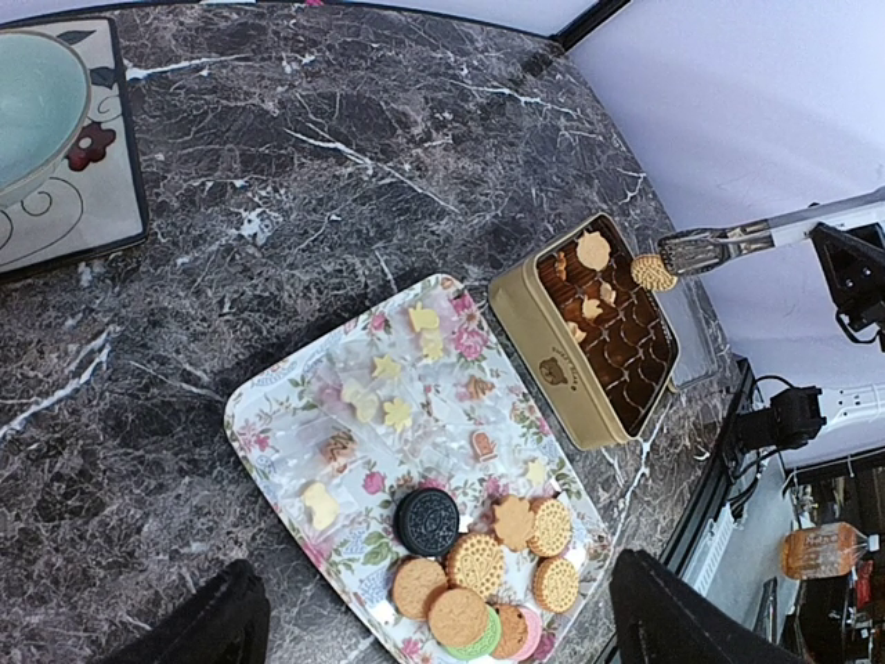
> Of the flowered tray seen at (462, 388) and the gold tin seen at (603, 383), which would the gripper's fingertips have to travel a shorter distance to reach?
The flowered tray.
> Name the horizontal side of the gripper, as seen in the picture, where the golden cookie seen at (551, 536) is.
Right.
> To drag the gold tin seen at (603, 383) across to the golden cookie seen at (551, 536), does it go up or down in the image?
Down.
